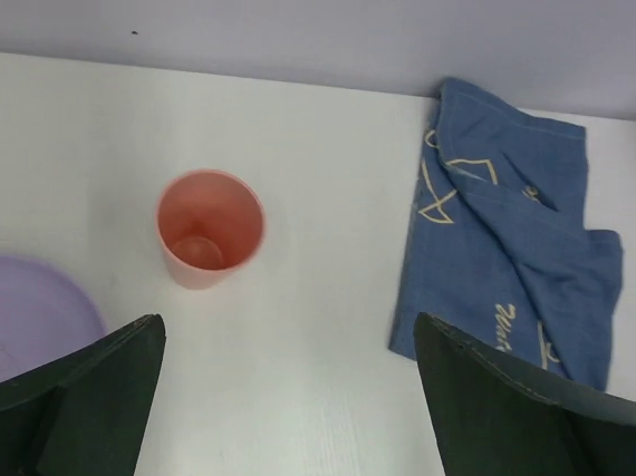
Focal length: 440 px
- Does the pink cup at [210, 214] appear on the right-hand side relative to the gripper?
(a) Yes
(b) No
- b
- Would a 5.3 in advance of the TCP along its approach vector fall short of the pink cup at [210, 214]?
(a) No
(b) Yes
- b
